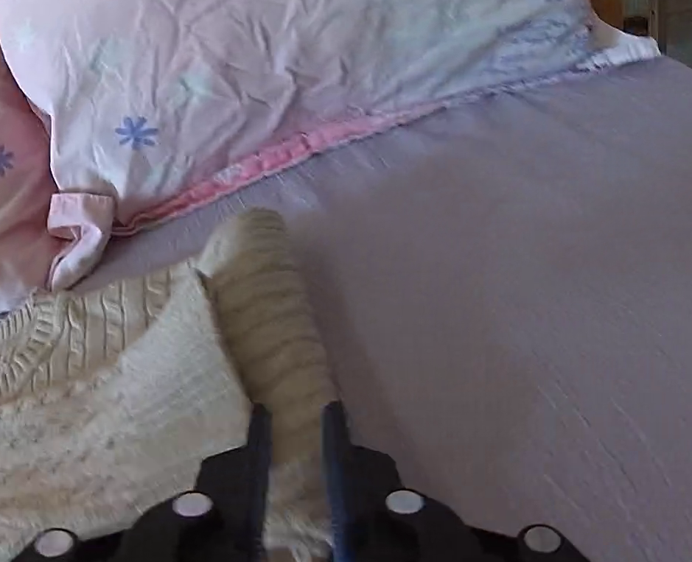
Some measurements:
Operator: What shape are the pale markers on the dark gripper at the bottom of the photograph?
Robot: Round, like small discs
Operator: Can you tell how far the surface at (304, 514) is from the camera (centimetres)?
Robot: about 12.8 cm
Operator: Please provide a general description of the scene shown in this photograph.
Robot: The photograph shows a cream knitted garment lying on a surface covered with a plain greyish-purple sheet. Pale pillows with pink edging and blue flower-like motifs rest behind it. The dark jaws of a gripper extend into view from the bottom, over the garment.
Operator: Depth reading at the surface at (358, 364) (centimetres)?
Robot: about 18.1 cm
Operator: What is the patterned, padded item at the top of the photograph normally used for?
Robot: Supporting the head during sleep or rest
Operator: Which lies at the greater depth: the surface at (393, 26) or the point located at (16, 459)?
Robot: the surface at (393, 26)
